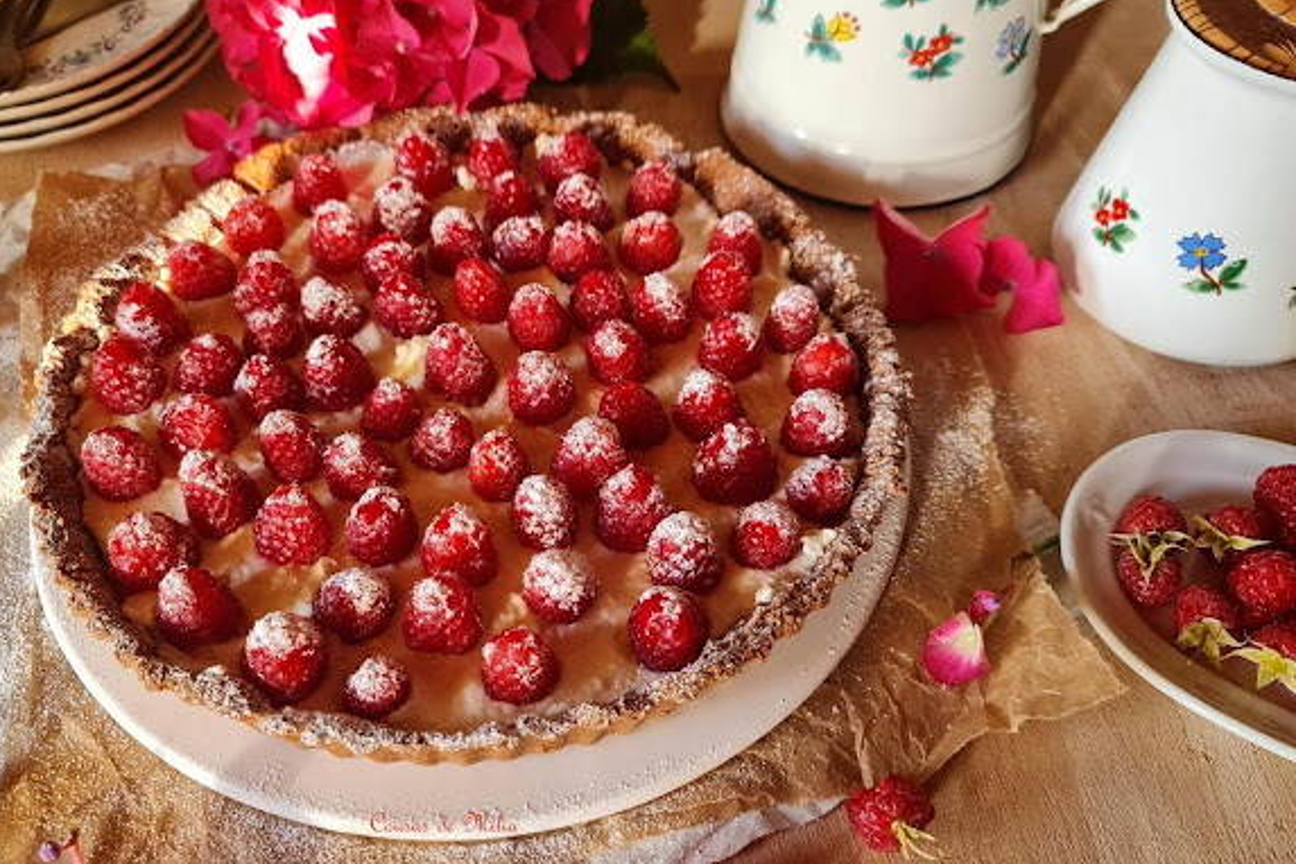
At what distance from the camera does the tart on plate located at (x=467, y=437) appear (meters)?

0.529 m.

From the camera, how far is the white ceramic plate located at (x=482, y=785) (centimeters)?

48.2 cm.

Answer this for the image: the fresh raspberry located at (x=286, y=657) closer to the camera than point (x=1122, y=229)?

Yes.

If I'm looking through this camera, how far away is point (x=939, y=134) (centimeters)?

62.4 cm.

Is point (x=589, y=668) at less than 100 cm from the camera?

Yes.

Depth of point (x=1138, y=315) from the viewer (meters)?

0.598 m.

